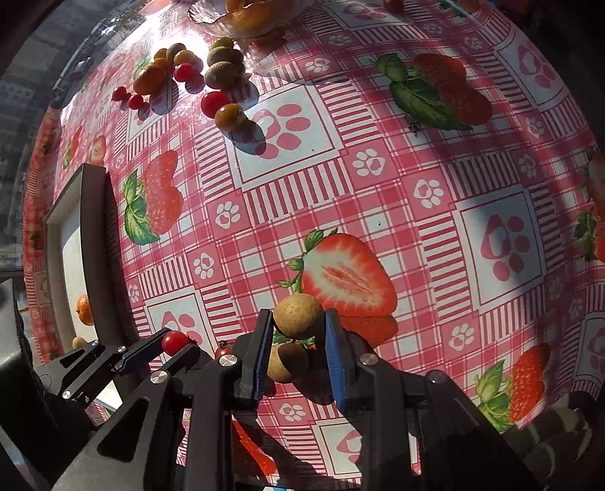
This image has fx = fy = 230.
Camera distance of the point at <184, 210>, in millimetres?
Approximately 160 millimetres.
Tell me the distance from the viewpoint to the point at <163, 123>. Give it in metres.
0.169 metres.
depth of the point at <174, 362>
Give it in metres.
The depth is 0.132 metres.
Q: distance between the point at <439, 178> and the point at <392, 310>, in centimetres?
I'd say 8.6 centimetres.
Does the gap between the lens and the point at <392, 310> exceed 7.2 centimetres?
yes
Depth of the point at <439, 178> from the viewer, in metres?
0.116 metres, roughly.
